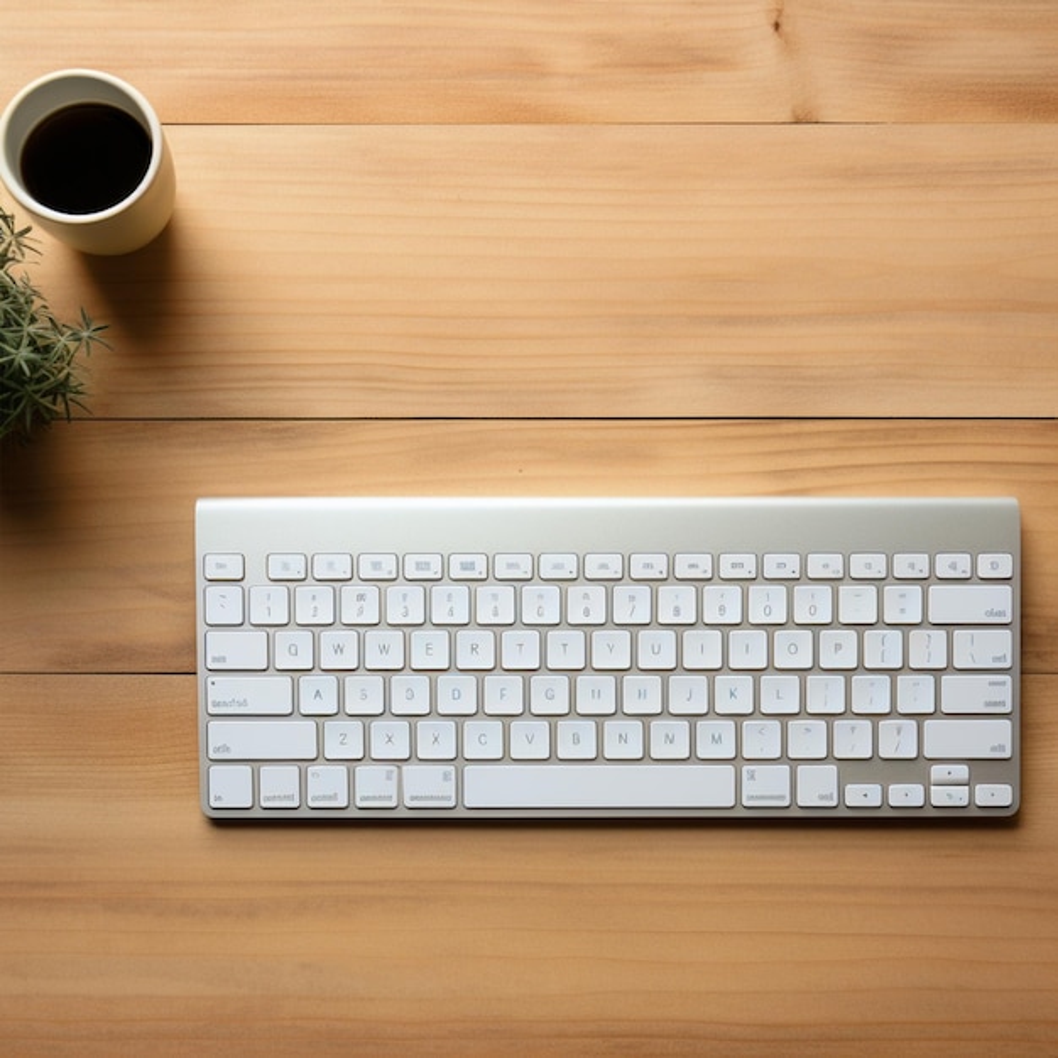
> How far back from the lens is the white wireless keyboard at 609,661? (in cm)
It's roughly 55.5 centimeters from the lens.
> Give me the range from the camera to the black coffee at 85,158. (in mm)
The camera is 543 millimeters from the black coffee at 85,158.
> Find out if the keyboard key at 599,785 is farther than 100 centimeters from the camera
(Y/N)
N
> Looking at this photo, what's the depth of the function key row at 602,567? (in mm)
553 millimeters from the camera.
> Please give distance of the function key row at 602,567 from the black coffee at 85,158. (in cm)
Best guess: 22.4 centimeters.
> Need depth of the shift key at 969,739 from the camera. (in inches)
Somewhere near 21.8 inches.
